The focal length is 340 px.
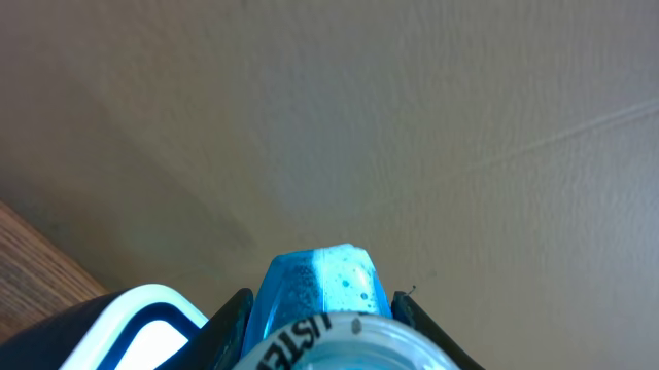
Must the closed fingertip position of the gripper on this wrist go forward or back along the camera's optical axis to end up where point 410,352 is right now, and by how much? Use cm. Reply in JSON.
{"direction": "back", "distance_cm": 3.1}

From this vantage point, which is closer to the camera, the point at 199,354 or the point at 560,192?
the point at 199,354

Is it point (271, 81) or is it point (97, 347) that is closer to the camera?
point (97, 347)

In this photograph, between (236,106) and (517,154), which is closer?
(236,106)

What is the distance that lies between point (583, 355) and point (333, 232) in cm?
31.2

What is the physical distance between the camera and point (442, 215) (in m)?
0.225

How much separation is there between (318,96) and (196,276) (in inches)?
5.84

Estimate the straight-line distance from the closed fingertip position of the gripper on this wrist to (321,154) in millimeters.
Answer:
111

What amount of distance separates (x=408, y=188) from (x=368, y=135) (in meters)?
0.047

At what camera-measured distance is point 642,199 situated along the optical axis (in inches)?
9.27

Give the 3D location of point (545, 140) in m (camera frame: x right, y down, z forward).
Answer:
(0.134, -0.027, 0.203)

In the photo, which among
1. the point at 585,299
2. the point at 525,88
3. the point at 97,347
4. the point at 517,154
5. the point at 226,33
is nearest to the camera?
the point at 97,347

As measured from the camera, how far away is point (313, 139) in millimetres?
187

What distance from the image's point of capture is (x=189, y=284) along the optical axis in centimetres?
23.1

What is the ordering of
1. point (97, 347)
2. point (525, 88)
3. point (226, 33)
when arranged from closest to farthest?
point (97, 347), point (226, 33), point (525, 88)

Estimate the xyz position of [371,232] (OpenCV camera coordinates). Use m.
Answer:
(0.030, 0.033, 0.226)

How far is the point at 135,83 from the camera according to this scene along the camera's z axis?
161 millimetres

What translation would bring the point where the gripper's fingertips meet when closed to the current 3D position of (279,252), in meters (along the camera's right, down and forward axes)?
(-0.031, 0.011, 0.130)

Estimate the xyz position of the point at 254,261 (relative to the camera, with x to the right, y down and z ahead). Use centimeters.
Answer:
(-4.9, 5.3, 22.7)

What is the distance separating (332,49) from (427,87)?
56mm

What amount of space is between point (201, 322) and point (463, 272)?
193mm

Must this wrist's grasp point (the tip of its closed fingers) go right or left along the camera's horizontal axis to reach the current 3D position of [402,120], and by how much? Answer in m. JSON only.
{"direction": "right", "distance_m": 0.043}

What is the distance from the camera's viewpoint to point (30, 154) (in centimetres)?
17.2

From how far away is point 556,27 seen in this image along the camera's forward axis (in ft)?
0.555

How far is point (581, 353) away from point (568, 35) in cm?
32.1

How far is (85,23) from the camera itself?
146mm

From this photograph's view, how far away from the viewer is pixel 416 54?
0.170 m
